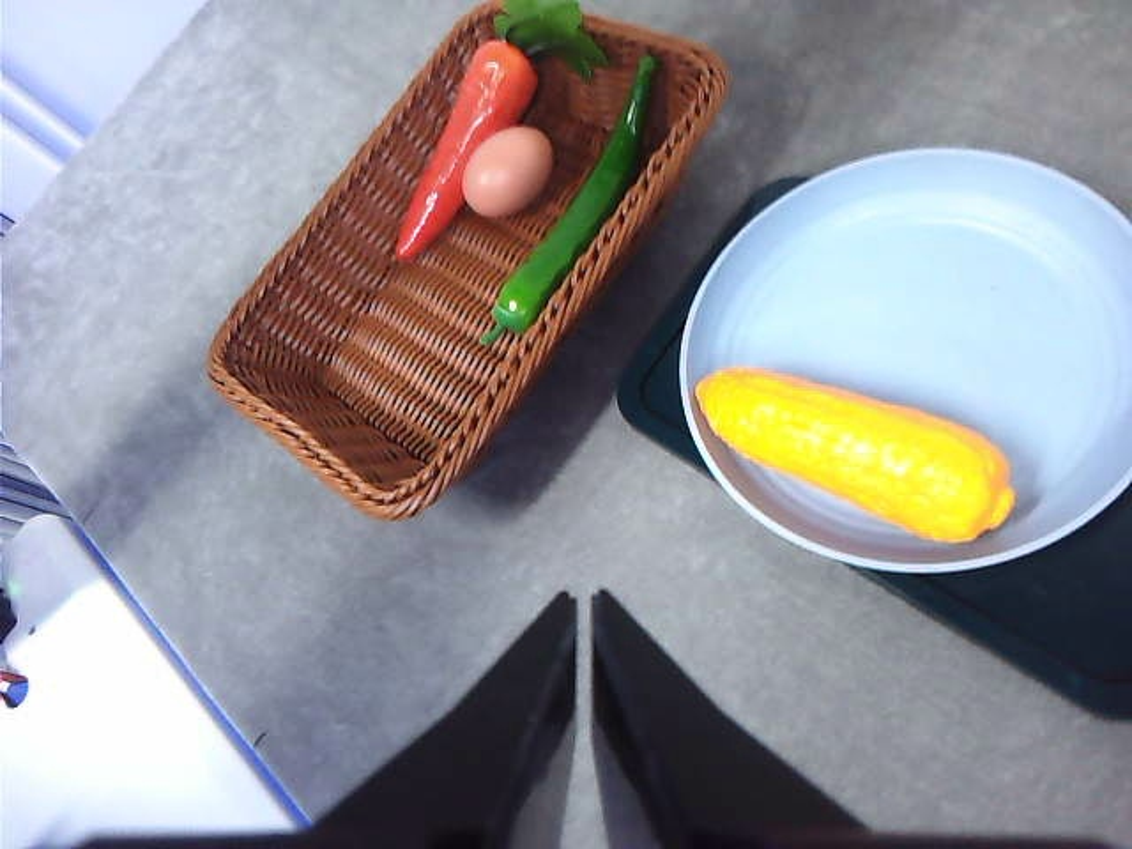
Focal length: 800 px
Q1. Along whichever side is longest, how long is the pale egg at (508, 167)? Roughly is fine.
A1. approximately 2 inches

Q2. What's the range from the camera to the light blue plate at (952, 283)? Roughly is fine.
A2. approximately 15 inches

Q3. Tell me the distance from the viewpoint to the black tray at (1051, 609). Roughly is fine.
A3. approximately 12 inches

